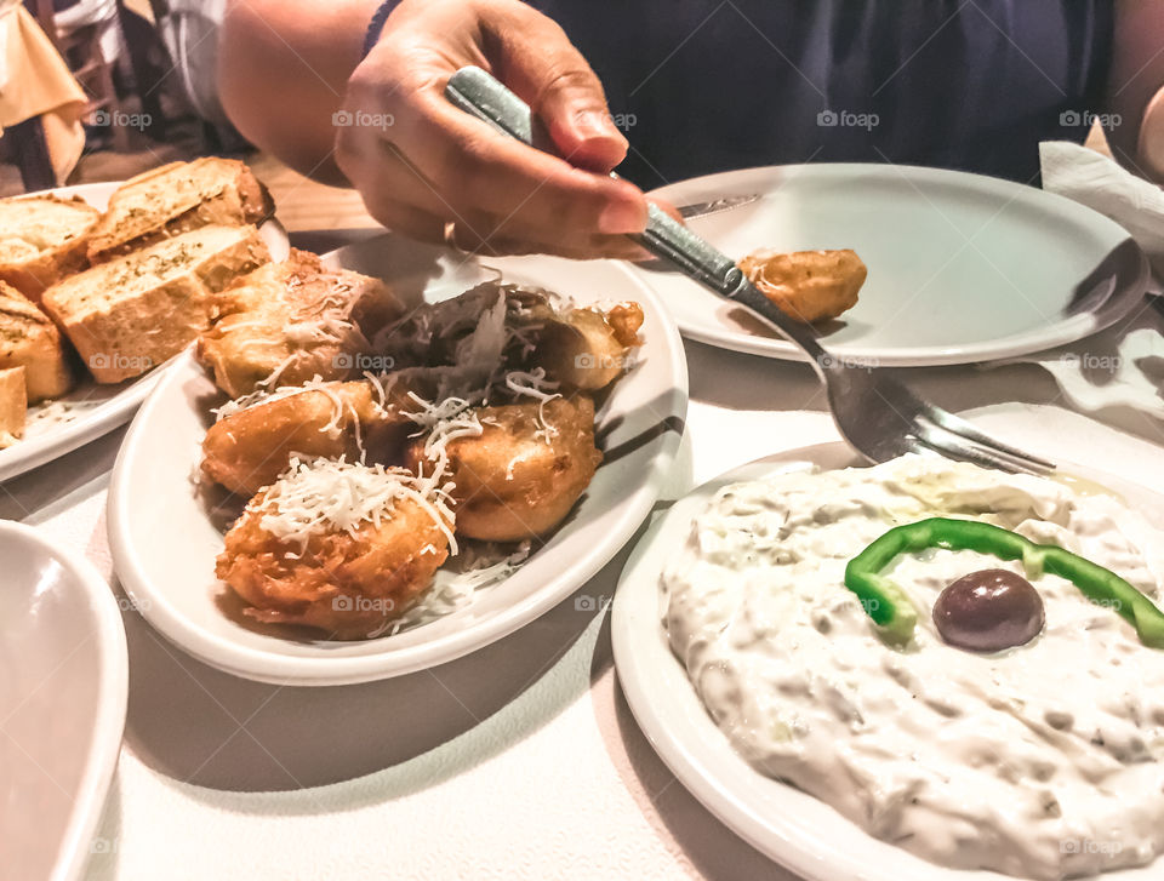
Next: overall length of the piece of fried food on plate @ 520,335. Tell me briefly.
Estimated 8.1 centimeters.

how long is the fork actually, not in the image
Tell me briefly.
It comes to about 21.8 centimeters.

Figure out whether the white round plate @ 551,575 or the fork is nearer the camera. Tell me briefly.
I'd say the white round plate.

